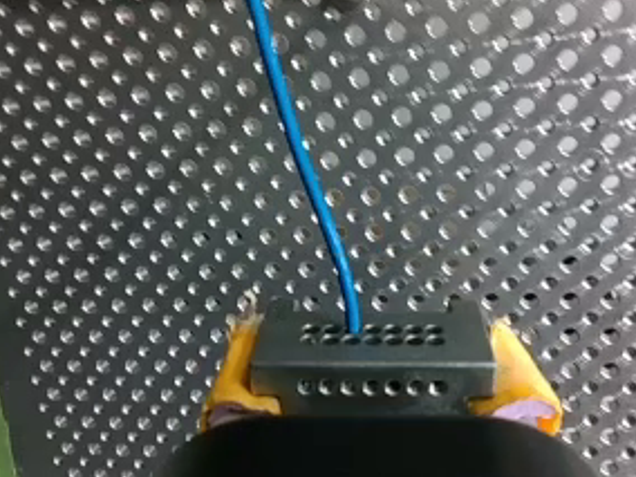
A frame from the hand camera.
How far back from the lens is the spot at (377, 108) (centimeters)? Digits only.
34.1
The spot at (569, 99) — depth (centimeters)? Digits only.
31.7
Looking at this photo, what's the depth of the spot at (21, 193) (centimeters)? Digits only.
41.0
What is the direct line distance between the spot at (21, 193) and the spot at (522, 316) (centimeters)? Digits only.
29.7
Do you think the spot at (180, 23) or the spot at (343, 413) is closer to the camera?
spot at (343, 413)
